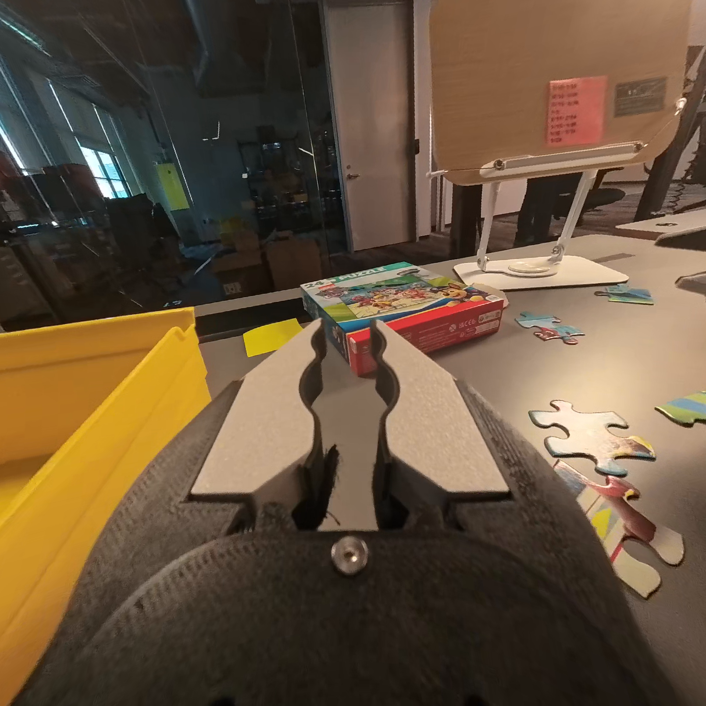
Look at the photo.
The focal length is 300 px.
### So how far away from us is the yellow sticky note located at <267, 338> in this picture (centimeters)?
39.2 cm

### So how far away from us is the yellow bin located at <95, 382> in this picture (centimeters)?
22.4 cm

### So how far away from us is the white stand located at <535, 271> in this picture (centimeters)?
48.0 cm

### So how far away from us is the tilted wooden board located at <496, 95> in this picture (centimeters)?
39.4 cm

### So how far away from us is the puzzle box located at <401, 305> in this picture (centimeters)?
33.9 cm

